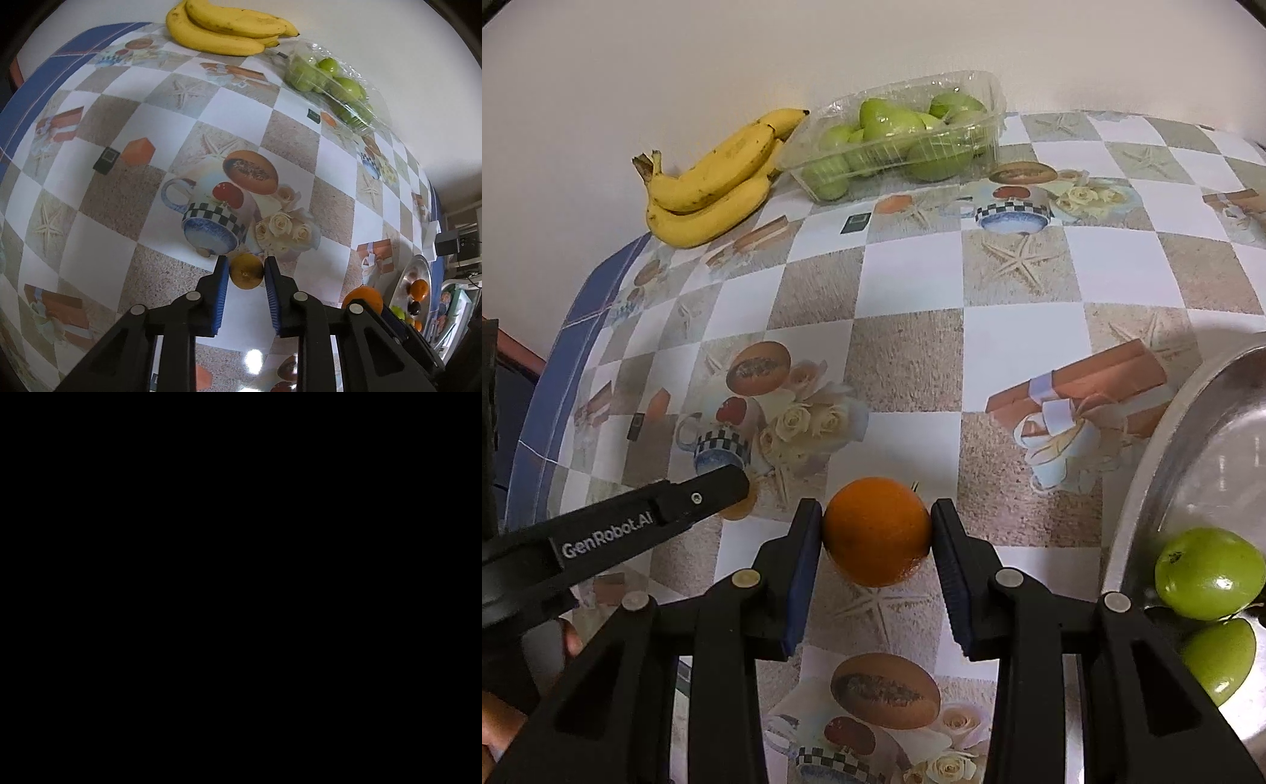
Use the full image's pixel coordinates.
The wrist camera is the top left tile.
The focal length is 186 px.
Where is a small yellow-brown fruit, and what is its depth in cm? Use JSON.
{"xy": [246, 273], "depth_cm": 11.8}
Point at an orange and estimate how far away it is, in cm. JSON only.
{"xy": [363, 296], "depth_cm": 10.6}
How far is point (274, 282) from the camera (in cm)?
9.1
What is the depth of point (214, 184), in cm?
14.9
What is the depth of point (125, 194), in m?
0.12
